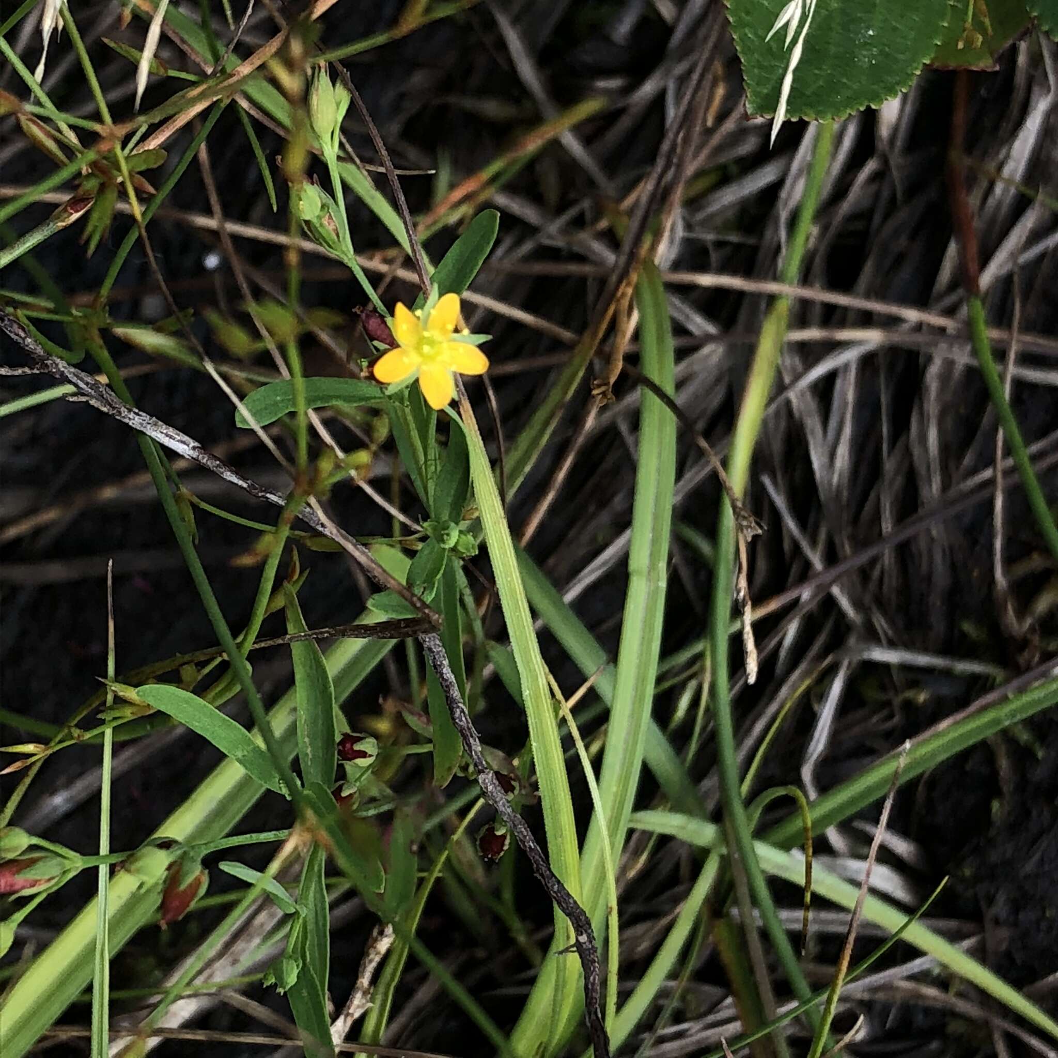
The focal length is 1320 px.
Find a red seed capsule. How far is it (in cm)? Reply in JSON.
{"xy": [180, 894], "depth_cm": 7.8}
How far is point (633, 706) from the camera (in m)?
0.101
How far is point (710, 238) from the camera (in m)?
0.120
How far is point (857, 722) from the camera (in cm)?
11.7
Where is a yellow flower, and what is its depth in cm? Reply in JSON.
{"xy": [430, 351], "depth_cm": 7.6}
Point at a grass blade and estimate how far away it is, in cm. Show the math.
Pixel: (634, 639)
Edges: (555, 1052), (655, 269)
Size in the image = √((655 − 555)² + (1052 − 269)²) = 789 px
Physical size ≈ 6.1 cm
Distance from the camera = focal length × physical size ÷ size in the image = 1320 × 6.1 ÷ 789 = 10.2 cm
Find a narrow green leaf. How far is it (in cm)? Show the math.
Pixel: (542, 742)
Edges: (474, 424), (567, 1021)
Size in the image = √((567 − 474)² + (1021 − 424)²) = 604 px
Physical size ≈ 4.1 cm
Distance from the camera = focal length × physical size ÷ size in the image = 1320 × 4.1 ÷ 604 = 9.0 cm
